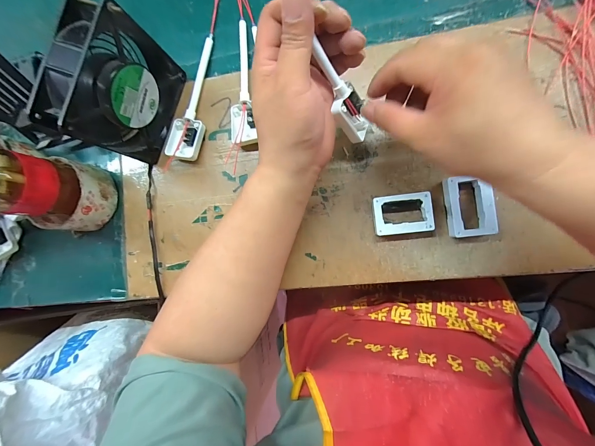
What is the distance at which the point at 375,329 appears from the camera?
0.353 metres

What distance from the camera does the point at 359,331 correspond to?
359 mm

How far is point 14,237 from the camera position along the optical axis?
0.359 meters

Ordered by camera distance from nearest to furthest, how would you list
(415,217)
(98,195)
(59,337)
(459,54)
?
(459,54)
(415,217)
(98,195)
(59,337)

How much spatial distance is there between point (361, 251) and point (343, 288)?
0.423 feet

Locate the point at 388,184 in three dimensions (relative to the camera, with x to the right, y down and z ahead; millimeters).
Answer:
(100, -42, 299)

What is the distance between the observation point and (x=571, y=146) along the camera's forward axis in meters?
0.160

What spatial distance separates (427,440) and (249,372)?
0.655 metres

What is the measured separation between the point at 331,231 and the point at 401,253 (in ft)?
0.255

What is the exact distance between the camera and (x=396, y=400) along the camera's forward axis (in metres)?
0.213

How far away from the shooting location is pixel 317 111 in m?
0.204

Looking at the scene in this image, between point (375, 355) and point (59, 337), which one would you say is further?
point (59, 337)

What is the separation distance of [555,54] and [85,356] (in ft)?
2.106

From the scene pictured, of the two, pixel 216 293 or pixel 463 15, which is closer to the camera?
pixel 216 293

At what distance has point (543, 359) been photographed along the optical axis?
0.338 m

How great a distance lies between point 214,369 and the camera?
25.2 centimetres

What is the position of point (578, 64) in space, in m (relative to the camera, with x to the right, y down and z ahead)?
(0.273, -0.155, 0.267)

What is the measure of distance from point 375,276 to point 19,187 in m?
0.355

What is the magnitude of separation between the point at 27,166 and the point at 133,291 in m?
0.168

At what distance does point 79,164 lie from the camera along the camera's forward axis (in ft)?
1.053

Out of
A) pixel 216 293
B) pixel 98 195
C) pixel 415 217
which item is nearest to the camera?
pixel 216 293

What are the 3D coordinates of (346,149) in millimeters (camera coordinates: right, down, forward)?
(54, -82, 306)

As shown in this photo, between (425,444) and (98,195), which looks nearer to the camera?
(425,444)
